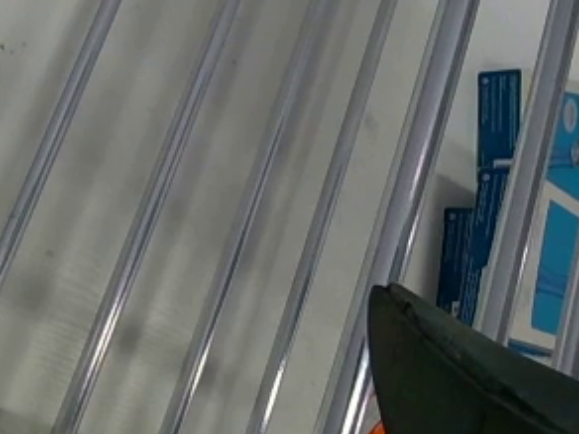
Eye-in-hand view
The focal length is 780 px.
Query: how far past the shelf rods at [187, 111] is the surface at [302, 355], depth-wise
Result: Approx. 0.078 meters.
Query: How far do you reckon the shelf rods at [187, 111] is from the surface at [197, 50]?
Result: Approx. 0.032 meters.
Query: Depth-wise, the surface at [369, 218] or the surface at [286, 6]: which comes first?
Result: The surface at [286, 6].
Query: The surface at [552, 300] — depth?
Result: Approx. 0.571 meters.
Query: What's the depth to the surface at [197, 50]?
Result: Approx. 0.391 meters.
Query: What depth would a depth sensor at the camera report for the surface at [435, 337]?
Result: Approx. 0.117 meters.
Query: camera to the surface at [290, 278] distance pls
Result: Approx. 0.455 meters.
